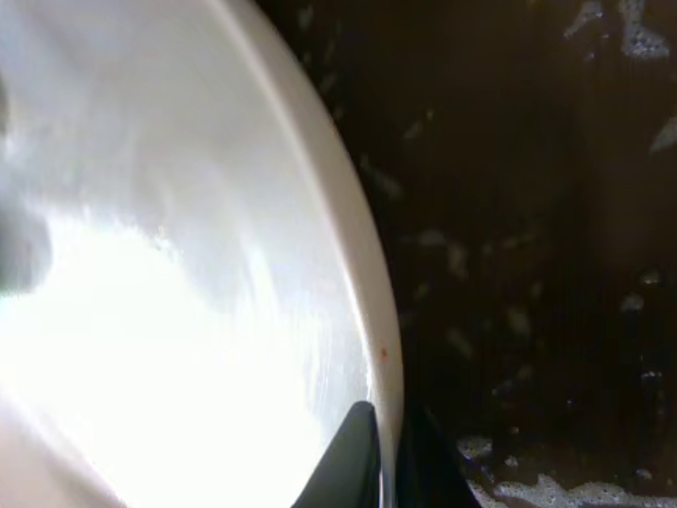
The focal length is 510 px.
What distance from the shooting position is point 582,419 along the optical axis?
75 millimetres

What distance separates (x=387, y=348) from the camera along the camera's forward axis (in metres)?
0.090

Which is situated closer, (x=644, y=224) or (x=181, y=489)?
(x=644, y=224)

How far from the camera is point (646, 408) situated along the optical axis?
69mm

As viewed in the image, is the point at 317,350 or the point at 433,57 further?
the point at 317,350

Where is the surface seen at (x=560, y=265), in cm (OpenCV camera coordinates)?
(3.2, 0.2, 7.1)

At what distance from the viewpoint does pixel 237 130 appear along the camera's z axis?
0.309 feet

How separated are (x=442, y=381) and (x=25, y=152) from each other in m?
0.117

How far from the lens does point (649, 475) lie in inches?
2.82

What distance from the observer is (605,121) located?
63mm

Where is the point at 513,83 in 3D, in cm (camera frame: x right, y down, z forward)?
(2.5, -2.4, 6.9)

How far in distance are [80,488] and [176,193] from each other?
0.105 metres

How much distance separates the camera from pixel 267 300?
0.101 metres

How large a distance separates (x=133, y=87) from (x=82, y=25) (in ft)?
0.058

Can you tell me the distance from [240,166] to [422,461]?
0.060 meters

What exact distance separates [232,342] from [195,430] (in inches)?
1.16

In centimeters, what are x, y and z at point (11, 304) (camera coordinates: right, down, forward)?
(-9.5, 1.5, 15.9)

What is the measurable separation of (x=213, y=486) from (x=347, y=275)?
2.76 inches

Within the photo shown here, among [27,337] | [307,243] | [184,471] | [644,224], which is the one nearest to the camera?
[644,224]

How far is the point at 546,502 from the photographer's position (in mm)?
83

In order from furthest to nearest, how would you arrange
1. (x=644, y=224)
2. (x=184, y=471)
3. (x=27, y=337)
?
(x=27, y=337), (x=184, y=471), (x=644, y=224)

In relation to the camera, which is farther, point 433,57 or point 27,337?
point 27,337

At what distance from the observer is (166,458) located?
0.134 metres
